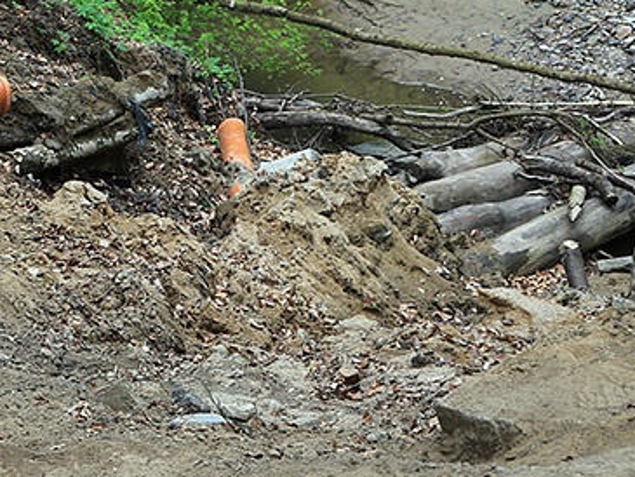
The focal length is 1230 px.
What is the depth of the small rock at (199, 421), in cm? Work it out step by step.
Edges: (170, 423), (229, 423)
Actual size ≈ 32.6 cm
Size in the image = 229 - 170 = 59 px
Depth = focal length × actual size / size in the image = 1230 × 32.6 / 59 = 679.6 cm
